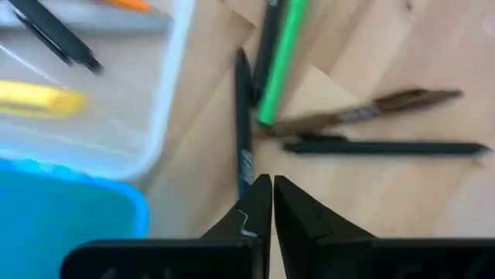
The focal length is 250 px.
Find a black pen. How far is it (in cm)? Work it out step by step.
Pixel: (57, 35)
Edges: (45, 45), (64, 25)
Apparent size = √((64 - 45)² + (45 - 25)²) = 28 px
True size ≈ 1.6 cm
Distance from the camera = focal length × true size / apparent size = 250 × 1.6 / 28 = 14.3 cm
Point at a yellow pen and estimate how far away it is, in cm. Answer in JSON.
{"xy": [39, 98], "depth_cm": 13.1}
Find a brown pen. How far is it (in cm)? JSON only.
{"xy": [363, 112], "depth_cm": 16.6}
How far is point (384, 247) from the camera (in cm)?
3.5
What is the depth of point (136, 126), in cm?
15.0
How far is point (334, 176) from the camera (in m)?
0.166
